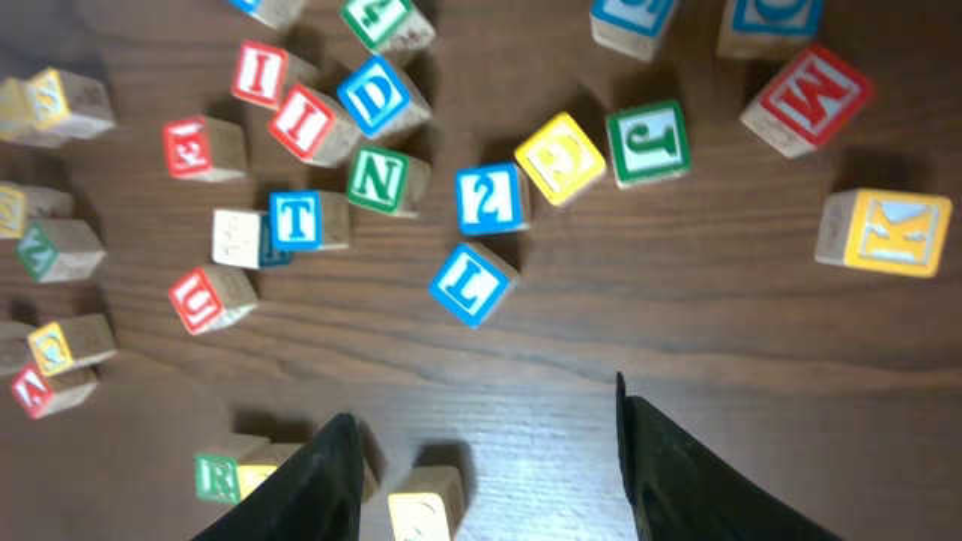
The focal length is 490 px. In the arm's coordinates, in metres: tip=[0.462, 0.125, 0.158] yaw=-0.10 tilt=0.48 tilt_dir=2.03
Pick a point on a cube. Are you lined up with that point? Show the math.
Cube: at (883, 227)
Where the gripper would land: (563, 329)
Error right in the picture ≈ 0.126 m
Error up in the picture ≈ 0.050 m
Picture right, in the arm's axes = (cos(yaw), sin(yaw)) = (cos(-0.10), sin(-0.10)) = (0.995, -0.100)
Picture up, in the arm's axes = (-sin(yaw), cos(yaw)) = (0.100, 0.995)
Move = error right · picture right + error up · picture up = 0.126 · (0.995, -0.100) + 0.050 · (0.100, 0.995) = (0.130, 0.037) m
Goal = tip + move = (0.462, 0.125) + (0.130, 0.037) = (0.592, 0.162) m
Length of the move = √(0.130² + 0.037²) = 0.135 m
Lined up (within 0.02 m)? 0.135 ≥ 0.02, so no
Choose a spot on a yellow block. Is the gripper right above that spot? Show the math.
Yellow block: at (48, 343)
Where the gripper would land: (563, 329)
Error right in the picture ≈ -0.325 m
Error up in the picture ≈ -0.022 m
Picture right, in the arm's axes = (cos(yaw), sin(yaw)) = (cos(-0.10), sin(-0.10)) = (0.995, -0.100)
Picture up, in the arm's axes = (-sin(yaw), cos(yaw)) = (0.100, 0.995)
Move = error right · picture right + error up · picture up = -0.325 · (0.995, -0.100) + (-0.022) · (0.100, 0.995) = (-0.326, 0.011) m
Goal = tip + move = (0.462, 0.125) + (-0.326, 0.011) = (0.136, 0.136) m
Length of the move = √((-0.326)² + 0.011²) = 0.326 m
Lined up (within 0.02 m)? 0.326 ≥ 0.02, so no
